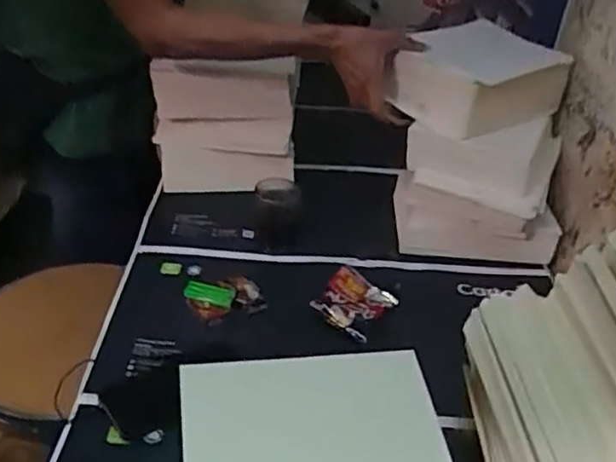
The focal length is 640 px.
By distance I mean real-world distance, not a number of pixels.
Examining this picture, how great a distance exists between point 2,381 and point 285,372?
69.4cm

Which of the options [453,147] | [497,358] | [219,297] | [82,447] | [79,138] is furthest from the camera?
[79,138]

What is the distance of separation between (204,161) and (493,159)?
0.482 m

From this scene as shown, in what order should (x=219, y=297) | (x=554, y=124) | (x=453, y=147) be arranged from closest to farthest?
1. (x=219, y=297)
2. (x=453, y=147)
3. (x=554, y=124)

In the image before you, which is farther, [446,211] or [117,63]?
[117,63]

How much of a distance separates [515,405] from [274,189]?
1.878ft

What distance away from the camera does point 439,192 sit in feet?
2.942

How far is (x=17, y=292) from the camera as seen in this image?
112.8 centimetres

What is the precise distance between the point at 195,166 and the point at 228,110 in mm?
111

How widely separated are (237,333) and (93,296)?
48.9cm

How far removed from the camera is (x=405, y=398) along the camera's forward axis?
1.855 feet

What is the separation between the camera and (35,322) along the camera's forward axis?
1.121 m

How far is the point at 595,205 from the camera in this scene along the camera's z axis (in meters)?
0.862

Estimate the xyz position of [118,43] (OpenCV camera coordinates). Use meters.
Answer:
(-0.300, -0.298, 1.007)

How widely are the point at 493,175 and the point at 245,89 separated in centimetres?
42.0

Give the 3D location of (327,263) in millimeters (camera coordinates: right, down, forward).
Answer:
(28, 48, 934)

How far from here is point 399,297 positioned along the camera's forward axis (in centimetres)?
88.0

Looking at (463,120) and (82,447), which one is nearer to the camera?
(82,447)

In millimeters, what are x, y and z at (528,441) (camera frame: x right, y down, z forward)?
(173, 166, 507)

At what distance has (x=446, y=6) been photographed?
149.7cm

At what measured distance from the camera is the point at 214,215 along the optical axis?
3.370 ft

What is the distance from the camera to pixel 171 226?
39.20 inches

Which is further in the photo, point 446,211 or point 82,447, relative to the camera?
point 446,211
